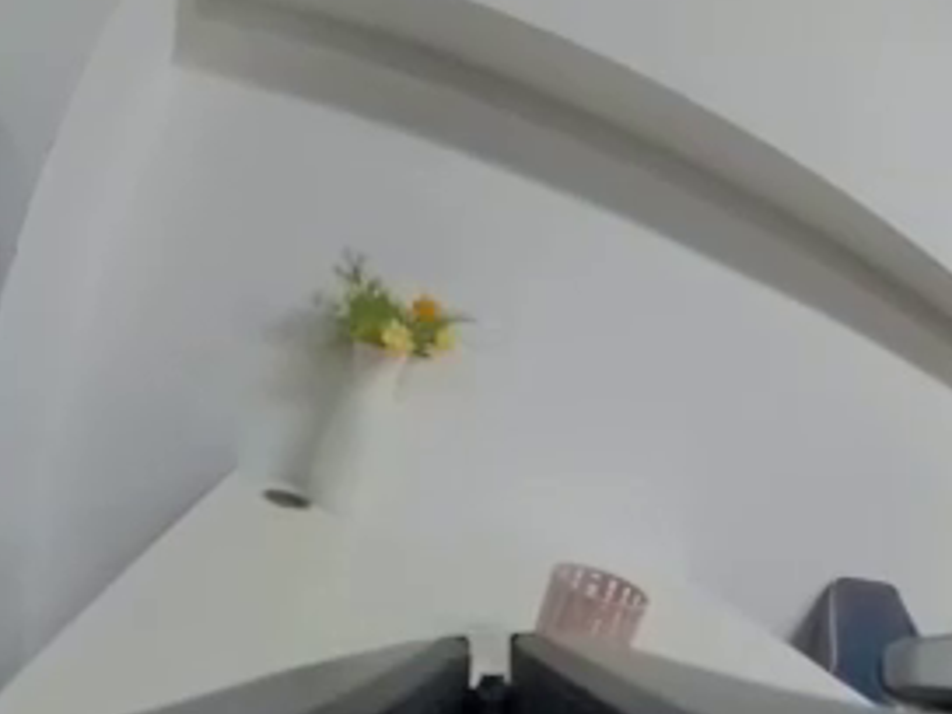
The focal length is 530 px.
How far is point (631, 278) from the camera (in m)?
0.848
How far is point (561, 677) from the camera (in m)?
0.092
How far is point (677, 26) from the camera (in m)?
0.674
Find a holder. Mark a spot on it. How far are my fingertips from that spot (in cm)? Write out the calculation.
Where the fingertips would meet: at (503, 628), depth ≈ 11.0 cm
Holder: at (593, 607), depth ≈ 37.7 cm
Ahead = object depth - fingertip depth = 37.7 - 11.0 = 26.7 cm
Right of the fingertips ≈ 8.7 cm
Down from the fingertips ≈ 11.4 cm
Distance = √(ahead² + right² + down²) = √(26.7² + 8.7² + 11.4²) = 30.3 cm
